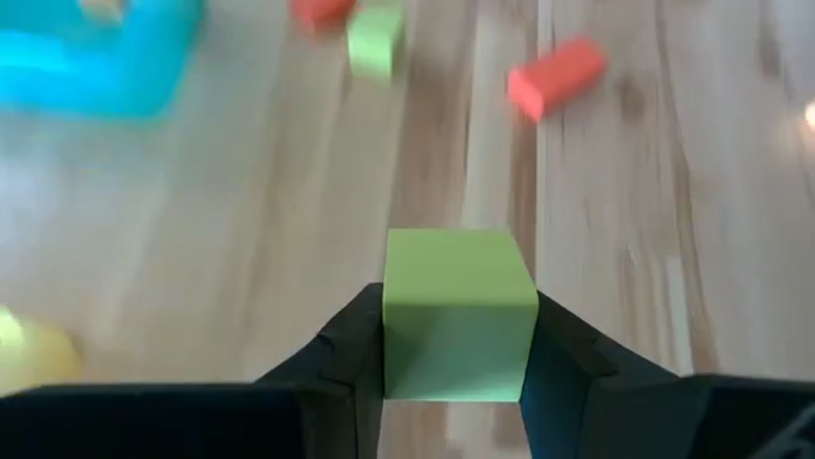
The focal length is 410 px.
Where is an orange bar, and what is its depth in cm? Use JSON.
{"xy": [553, 78], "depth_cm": 26.5}
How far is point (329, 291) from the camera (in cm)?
22.5
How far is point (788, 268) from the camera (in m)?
0.244
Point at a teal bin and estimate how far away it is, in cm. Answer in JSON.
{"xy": [85, 65], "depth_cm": 19.4}
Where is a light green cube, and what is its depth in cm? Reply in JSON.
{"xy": [460, 301], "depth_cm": 8.3}
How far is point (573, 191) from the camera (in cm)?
25.4
